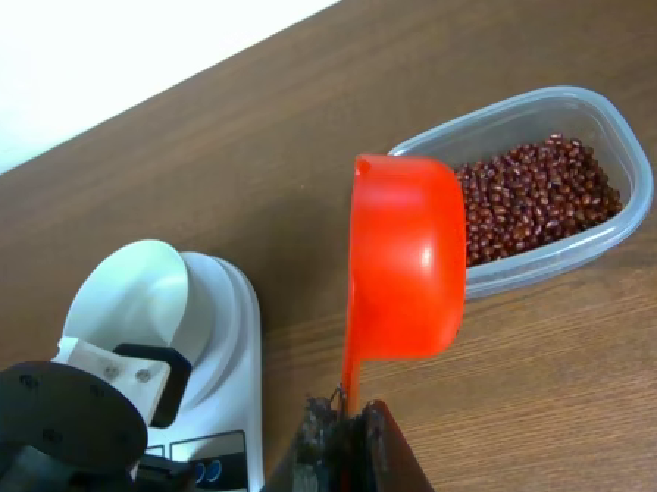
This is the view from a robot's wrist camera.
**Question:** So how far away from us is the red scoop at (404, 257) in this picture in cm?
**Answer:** Approximately 9.3 cm.

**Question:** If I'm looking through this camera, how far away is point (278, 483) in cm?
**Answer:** Approximately 6.1 cm.

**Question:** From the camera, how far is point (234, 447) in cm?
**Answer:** Approximately 34.6 cm.

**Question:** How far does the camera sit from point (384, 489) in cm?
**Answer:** Approximately 5.9 cm.

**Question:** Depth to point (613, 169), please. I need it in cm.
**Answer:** Approximately 28.1 cm.

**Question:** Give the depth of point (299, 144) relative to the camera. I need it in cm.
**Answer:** Approximately 49.0 cm.

